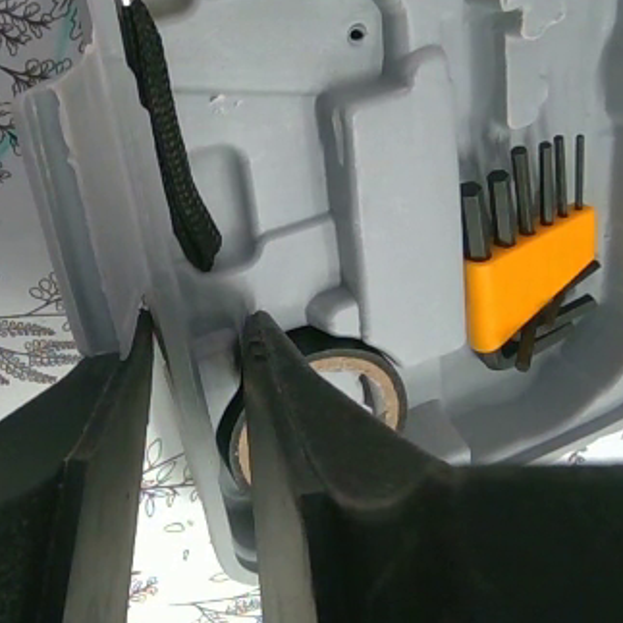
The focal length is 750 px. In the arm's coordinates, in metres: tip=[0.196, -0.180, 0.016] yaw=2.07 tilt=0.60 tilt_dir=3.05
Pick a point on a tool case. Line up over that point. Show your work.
Tool case: pixel (373, 33)
Where the gripper would land: (193, 325)
Error right in the image: about 0.032 m
Error up in the image: about 0.055 m
Image right, in the arm's axes = (cos(yaw), sin(yaw)) = (cos(2.07), sin(2.07)) = (-0.479, 0.878)
Image up, in the arm's axes = (-sin(yaw), cos(yaw)) = (-0.878, -0.479)
Move = error right * image right + error up * image up = 0.032 * (-0.479, 0.878) + 0.055 * (-0.878, -0.479) = (-0.064, 0.002) m
Target = tip + move = (0.196, -0.180) + (-0.064, 0.002) = (0.132, -0.178) m
Length of the move = sqrt((-0.064)^2 + 0.002^2) = 0.064 m
Lined up before moving (within 0.02 m)? 0.064 >= 0.02, so no
